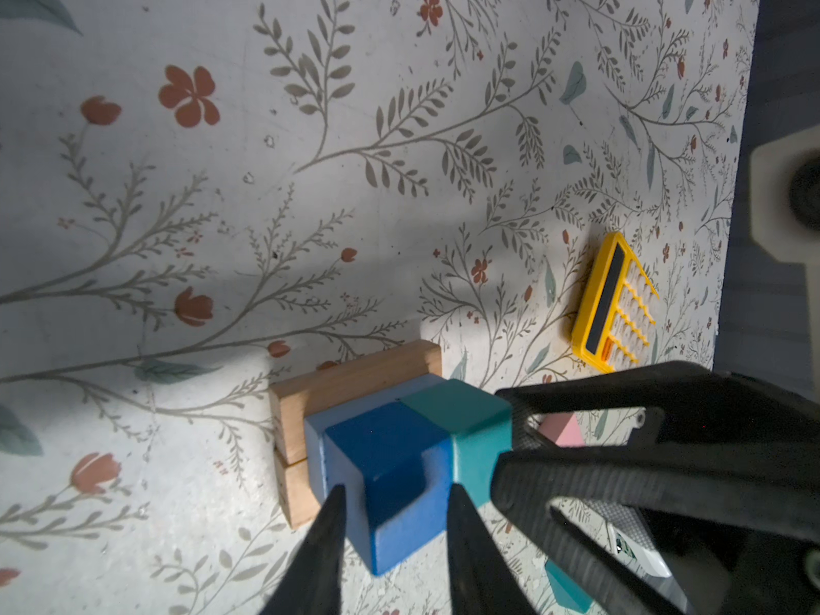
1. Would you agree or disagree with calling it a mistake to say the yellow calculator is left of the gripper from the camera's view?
agree
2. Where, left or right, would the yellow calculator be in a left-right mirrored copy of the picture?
left
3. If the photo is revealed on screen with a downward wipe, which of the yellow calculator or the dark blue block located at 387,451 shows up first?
the yellow calculator
